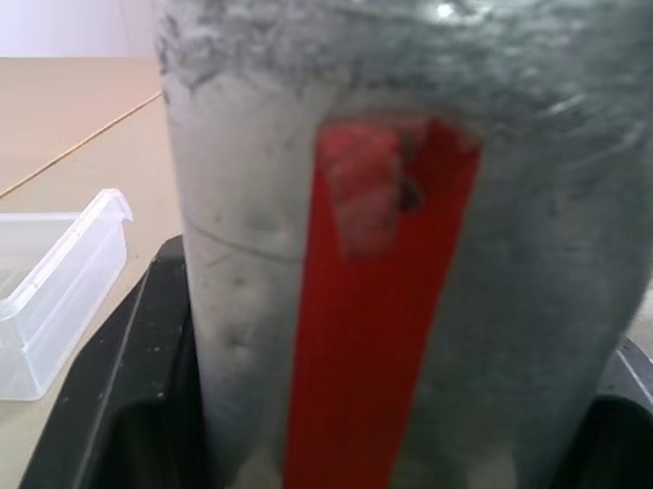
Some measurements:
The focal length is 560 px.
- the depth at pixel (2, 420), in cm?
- About 19.4 cm.
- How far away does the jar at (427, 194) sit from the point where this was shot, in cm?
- About 5.5 cm.
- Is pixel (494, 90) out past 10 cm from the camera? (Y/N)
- N.
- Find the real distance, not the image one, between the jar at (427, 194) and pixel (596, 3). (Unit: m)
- About 0.022 m.
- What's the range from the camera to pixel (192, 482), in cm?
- About 6.4 cm.
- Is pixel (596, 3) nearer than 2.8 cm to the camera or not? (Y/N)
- N.
